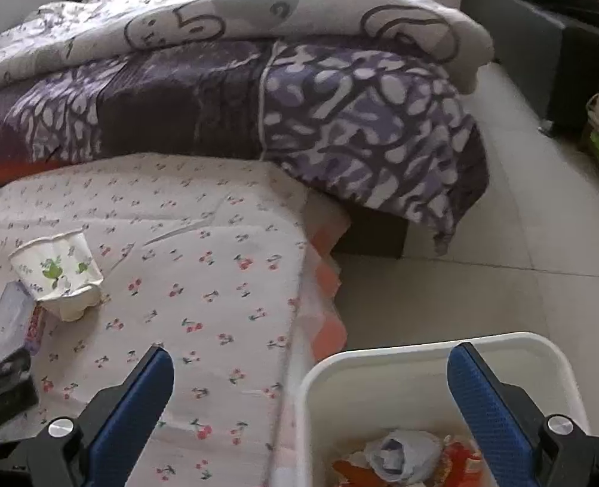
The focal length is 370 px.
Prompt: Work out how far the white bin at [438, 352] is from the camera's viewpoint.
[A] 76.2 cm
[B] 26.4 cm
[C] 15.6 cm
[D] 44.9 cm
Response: [B] 26.4 cm

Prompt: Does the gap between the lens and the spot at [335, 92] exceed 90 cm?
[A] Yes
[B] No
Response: [B] No

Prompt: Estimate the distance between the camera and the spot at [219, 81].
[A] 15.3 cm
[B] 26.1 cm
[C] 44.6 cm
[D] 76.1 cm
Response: [C] 44.6 cm

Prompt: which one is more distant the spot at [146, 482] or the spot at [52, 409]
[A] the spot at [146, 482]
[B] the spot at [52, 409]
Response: [B] the spot at [52, 409]

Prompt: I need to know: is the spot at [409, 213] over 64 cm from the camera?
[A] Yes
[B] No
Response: [B] No

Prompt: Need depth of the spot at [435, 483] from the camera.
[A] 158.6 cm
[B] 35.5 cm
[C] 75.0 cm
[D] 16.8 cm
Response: [B] 35.5 cm

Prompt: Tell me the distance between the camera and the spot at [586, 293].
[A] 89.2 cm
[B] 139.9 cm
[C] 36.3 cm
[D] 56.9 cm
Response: [D] 56.9 cm

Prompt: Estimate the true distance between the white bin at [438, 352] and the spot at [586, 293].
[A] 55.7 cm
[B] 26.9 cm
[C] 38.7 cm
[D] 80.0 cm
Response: [A] 55.7 cm

